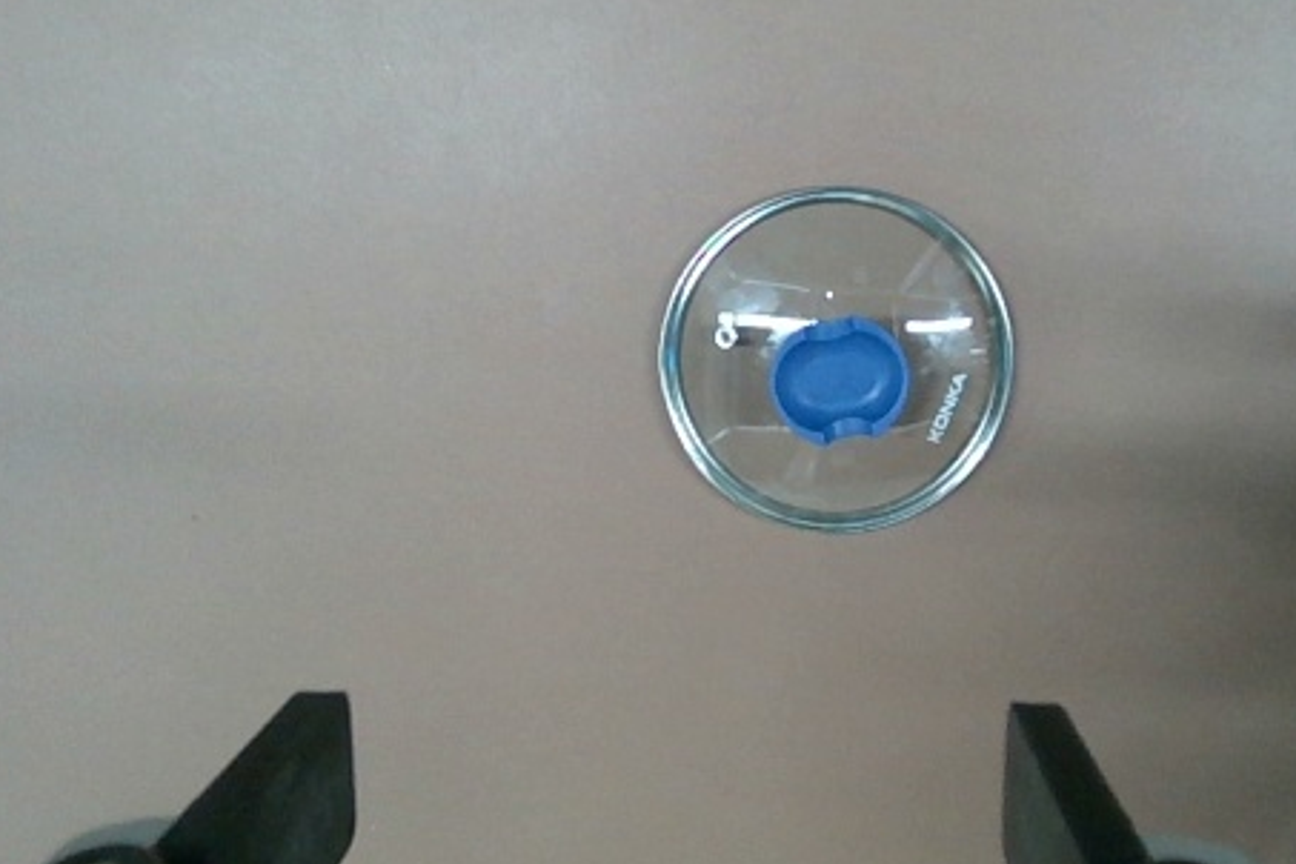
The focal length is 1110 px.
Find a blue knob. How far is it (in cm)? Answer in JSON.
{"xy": [839, 370], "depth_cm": 50.1}
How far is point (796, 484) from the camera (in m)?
0.56
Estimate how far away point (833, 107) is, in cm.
53.4
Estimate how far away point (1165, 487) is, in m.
0.55
